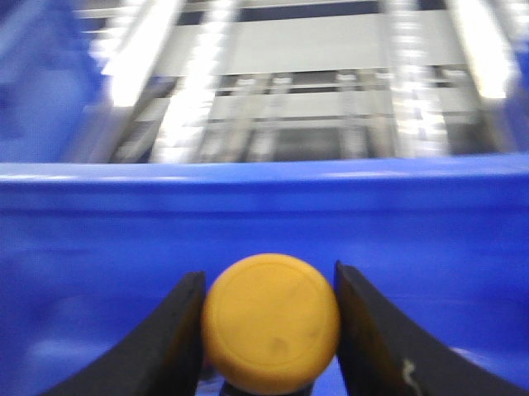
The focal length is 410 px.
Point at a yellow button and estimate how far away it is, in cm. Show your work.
Position in the image: (270, 317)
Endpoints: (202, 324), (339, 324)
Apparent size = 339 - 202 = 137 px
Real size ≈ 3.6 cm
Depth = focal length · real size / apparent size = 410 · 3.6 / 137 = 10.8 cm
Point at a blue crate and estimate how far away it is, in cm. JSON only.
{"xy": [100, 238], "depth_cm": 29.5}
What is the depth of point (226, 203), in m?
0.253
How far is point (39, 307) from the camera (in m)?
0.349
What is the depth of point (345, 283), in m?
0.102
